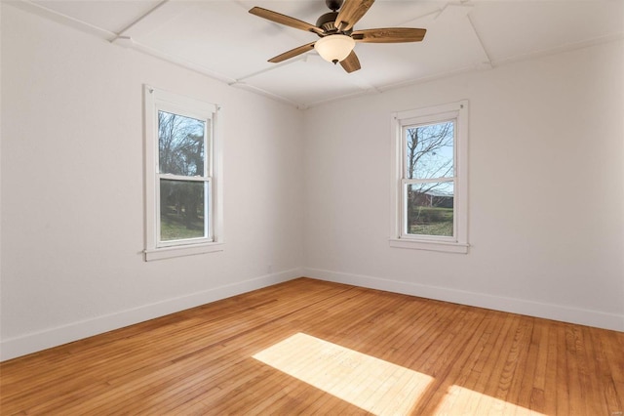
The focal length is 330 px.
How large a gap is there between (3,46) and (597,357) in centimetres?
526

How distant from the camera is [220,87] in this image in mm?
4191

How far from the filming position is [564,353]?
8.81 feet

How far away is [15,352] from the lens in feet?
8.53

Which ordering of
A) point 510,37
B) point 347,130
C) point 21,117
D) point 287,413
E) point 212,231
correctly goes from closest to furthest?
point 287,413, point 21,117, point 510,37, point 212,231, point 347,130

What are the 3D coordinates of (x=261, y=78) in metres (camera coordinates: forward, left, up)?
(4.16, 0.63, 1.63)

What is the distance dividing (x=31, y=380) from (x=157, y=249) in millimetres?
1492

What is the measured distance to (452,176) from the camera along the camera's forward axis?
4.18 meters

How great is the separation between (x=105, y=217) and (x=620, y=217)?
4.93m

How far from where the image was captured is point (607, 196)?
126 inches

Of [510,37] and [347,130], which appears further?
[347,130]

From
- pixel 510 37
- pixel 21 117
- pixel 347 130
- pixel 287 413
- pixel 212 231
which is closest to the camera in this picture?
pixel 287 413

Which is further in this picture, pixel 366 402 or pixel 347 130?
pixel 347 130

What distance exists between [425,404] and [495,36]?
320cm

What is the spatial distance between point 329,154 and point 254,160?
47.5 inches

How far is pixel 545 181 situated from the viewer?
11.5 feet

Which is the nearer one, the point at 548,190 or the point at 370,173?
the point at 548,190

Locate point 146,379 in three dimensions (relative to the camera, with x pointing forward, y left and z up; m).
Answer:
(2.29, 1.15, -1.19)

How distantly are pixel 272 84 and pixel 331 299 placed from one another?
2.91 m

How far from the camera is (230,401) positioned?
2.03 meters

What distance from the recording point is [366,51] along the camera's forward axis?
338 cm

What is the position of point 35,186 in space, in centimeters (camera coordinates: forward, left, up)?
(273, 229, 18)

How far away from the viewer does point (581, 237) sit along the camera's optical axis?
3.34m
